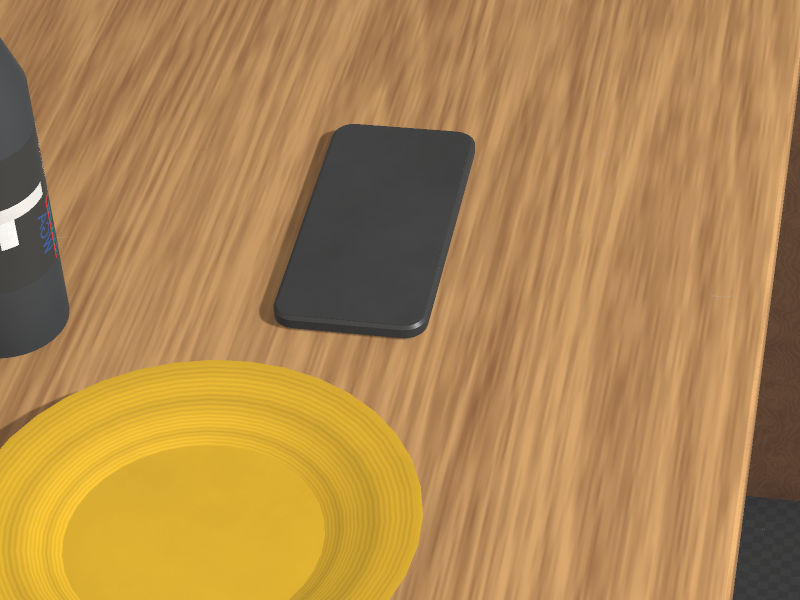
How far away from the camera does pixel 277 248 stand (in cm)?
122.5

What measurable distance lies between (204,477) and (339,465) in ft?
0.20

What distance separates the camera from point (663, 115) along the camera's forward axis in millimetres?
1291

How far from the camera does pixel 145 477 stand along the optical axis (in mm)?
1101

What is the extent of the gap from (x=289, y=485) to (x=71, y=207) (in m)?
0.24

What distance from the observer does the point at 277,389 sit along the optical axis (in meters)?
1.12

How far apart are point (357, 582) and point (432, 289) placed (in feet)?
0.65

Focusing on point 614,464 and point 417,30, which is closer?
point 614,464

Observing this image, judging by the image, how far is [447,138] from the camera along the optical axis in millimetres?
1272

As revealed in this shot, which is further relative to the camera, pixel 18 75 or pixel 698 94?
pixel 698 94

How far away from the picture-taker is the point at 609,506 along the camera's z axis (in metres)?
1.08

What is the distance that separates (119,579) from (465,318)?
22.6 centimetres

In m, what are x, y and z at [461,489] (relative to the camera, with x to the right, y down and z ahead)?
(0.028, 0.085, 1.090)

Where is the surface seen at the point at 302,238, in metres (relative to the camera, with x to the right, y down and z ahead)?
(-0.049, -0.031, 1.217)

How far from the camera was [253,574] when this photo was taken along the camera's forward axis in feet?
3.45

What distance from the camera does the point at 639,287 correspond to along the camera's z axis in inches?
46.76
